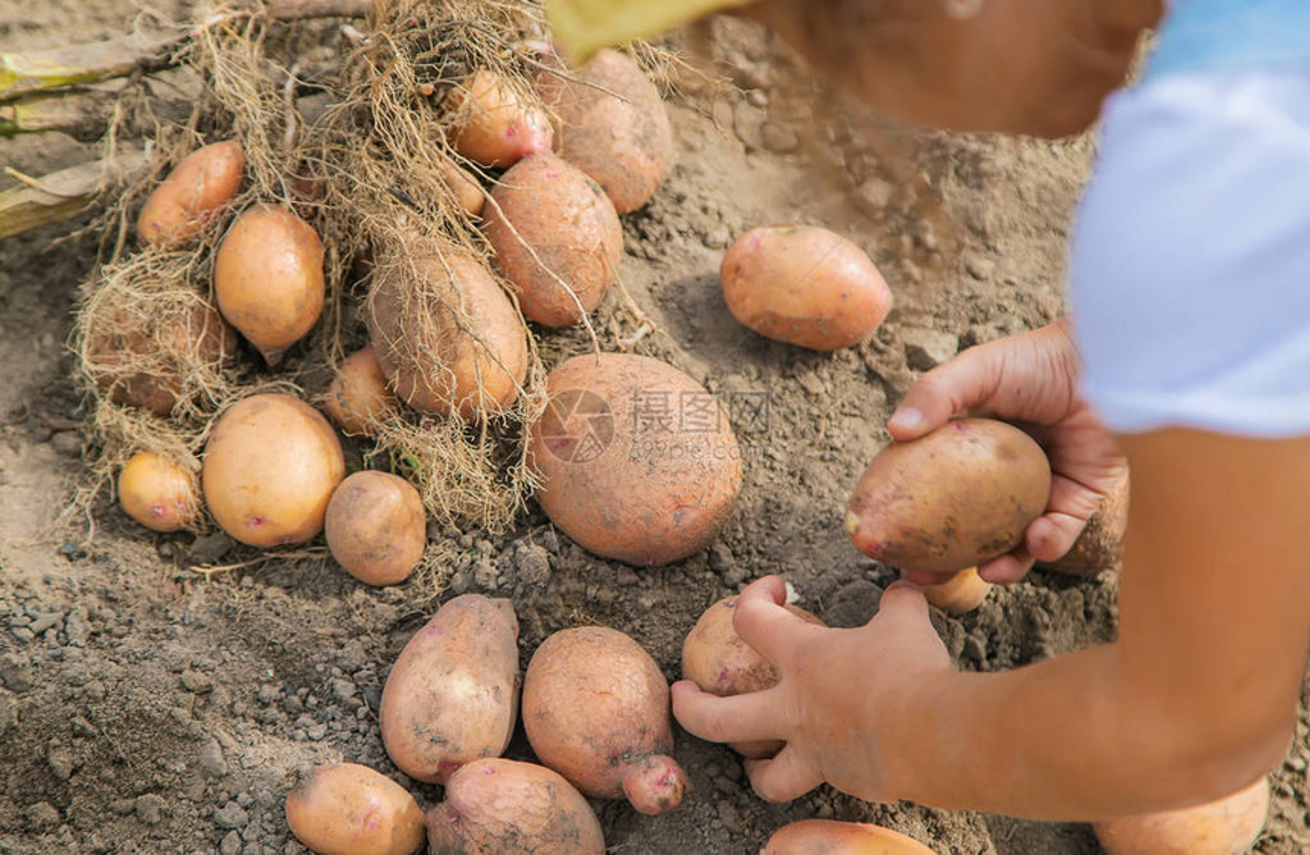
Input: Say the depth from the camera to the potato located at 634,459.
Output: Judging by eye, the potato located at 634,459 is 518 mm from the camera.
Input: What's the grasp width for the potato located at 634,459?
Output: The width of the potato located at 634,459 is 72 mm.
